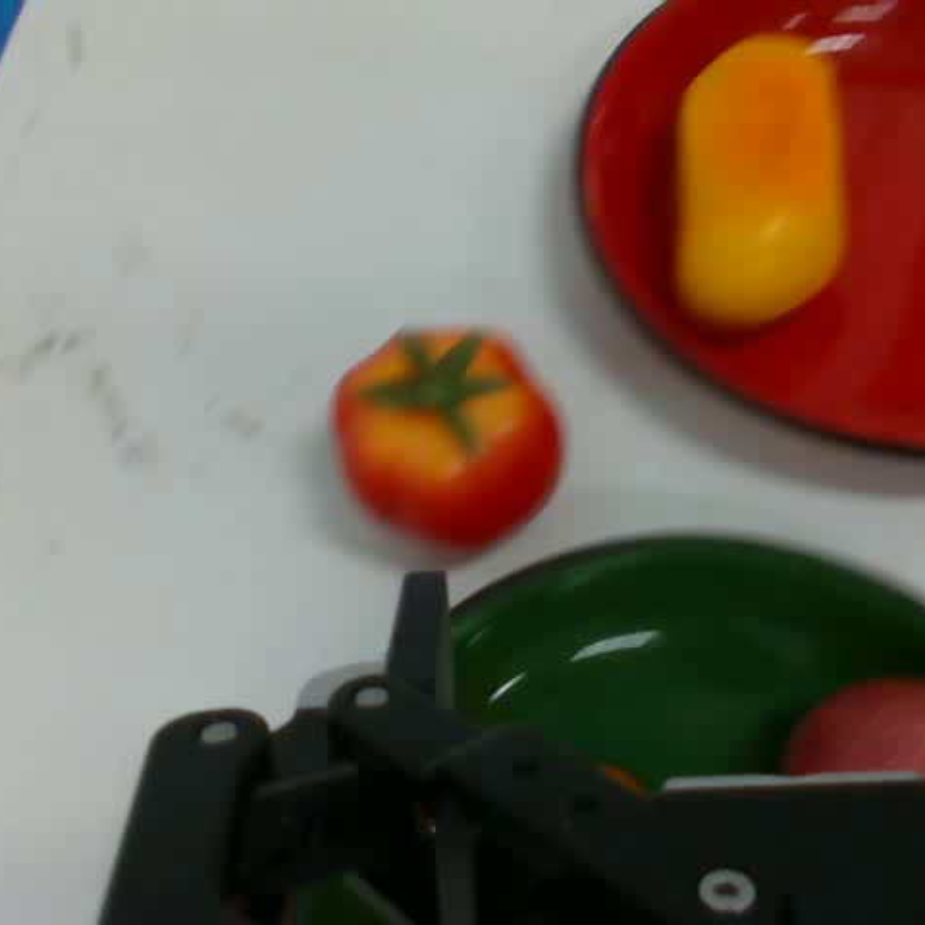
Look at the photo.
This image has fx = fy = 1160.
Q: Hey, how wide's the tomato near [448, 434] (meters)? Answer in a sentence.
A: From the image, the width of the tomato near [448, 434] is estimated at 0.063 m.
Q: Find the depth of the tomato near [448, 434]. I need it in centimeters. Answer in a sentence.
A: The range from the camera to the tomato near [448, 434] is 34.0 cm.
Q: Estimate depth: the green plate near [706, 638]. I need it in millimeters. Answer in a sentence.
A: Seen from the camera, the green plate near [706, 638] lies at a depth of 351 mm.
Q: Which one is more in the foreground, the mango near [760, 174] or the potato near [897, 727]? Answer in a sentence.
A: Between the potato near [897, 727] and the mango near [760, 174], the nearer to the camera turns out to be the potato.
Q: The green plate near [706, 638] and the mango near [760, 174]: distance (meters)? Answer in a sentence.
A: A string stretched from the green plate near [706, 638] to the mango near [760, 174] would measure 0.161 m.
